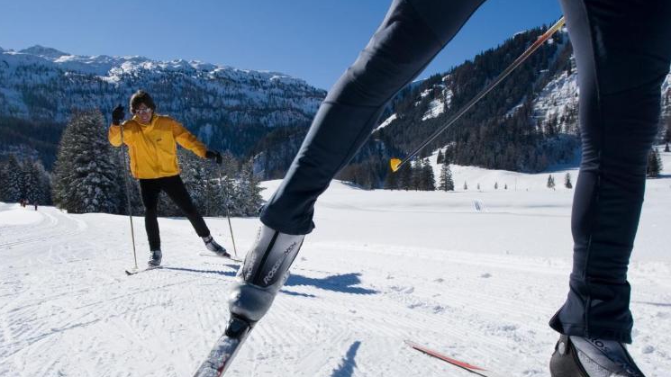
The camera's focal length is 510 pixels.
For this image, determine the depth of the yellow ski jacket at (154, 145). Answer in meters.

4.978

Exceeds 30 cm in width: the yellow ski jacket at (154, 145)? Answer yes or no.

yes

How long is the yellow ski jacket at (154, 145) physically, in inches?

38.3

